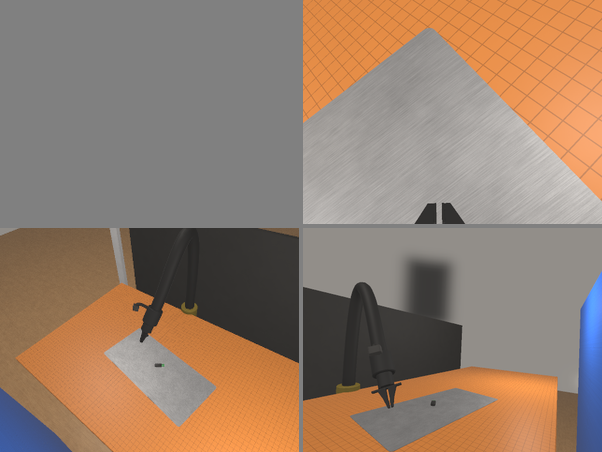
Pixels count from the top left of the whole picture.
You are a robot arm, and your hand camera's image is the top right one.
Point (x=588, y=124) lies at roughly 16.8 cm from the camera.
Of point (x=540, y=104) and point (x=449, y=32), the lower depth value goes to point (x=540, y=104).
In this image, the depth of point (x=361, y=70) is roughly 24.3 cm.
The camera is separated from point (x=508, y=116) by 18.3 cm.
